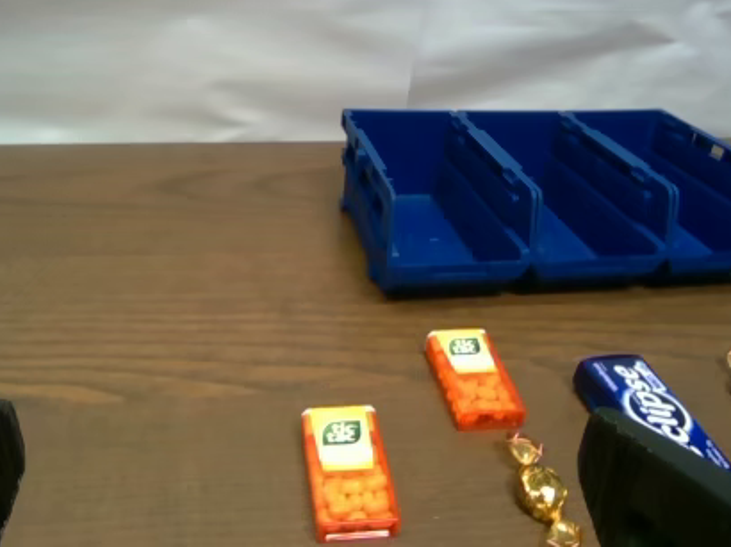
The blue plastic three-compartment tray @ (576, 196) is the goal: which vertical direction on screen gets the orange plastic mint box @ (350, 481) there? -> up
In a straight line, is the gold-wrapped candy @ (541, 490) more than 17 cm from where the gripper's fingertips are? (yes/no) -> Yes
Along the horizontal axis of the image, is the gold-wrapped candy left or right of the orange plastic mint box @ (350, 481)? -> right
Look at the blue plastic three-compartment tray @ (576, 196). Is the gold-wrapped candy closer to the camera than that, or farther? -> closer
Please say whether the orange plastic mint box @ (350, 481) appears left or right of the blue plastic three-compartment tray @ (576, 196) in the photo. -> left
